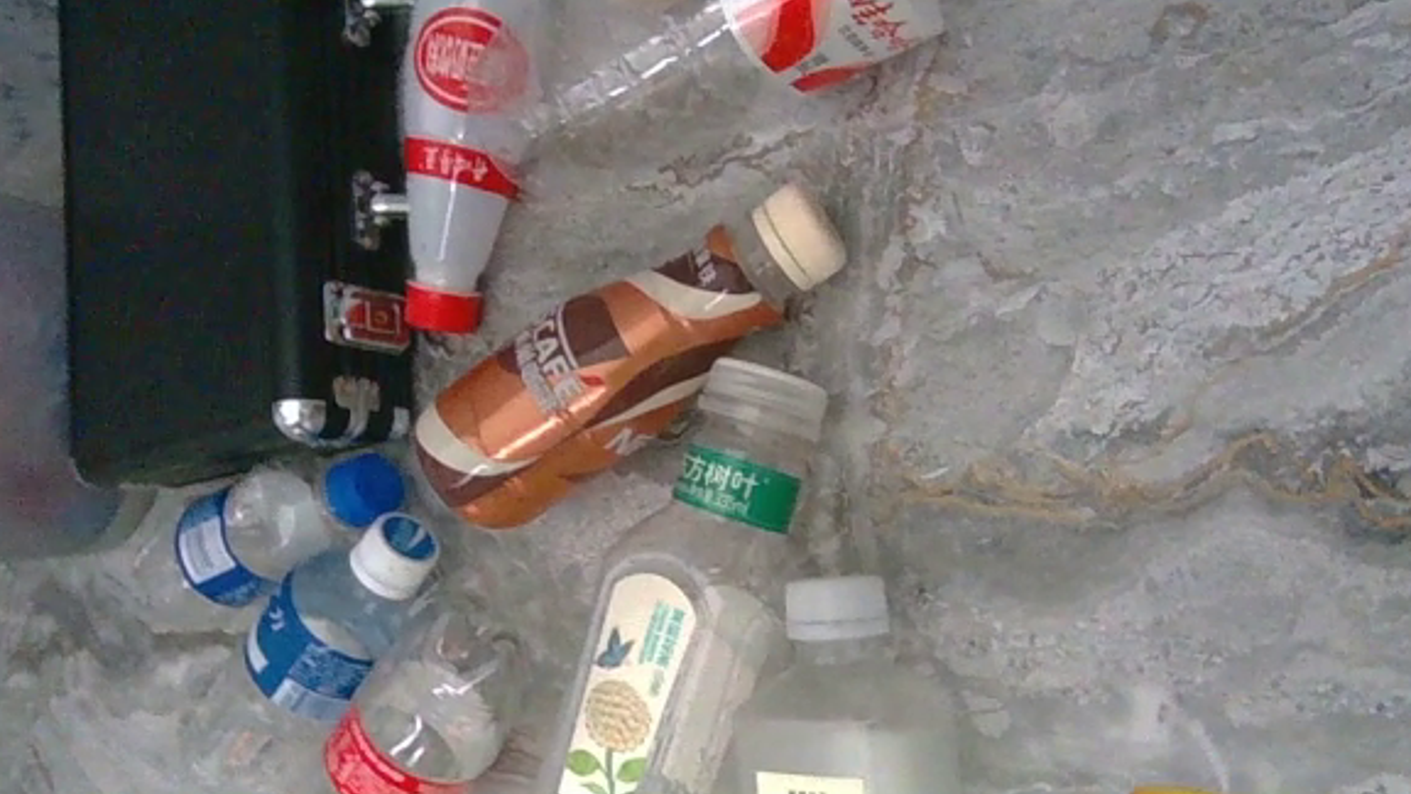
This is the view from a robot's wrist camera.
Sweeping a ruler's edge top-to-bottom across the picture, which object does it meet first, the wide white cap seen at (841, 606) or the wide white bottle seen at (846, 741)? the wide white cap
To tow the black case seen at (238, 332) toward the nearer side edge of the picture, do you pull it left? yes
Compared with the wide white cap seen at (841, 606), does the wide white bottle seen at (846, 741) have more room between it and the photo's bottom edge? no
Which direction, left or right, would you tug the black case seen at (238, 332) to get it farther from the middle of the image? left
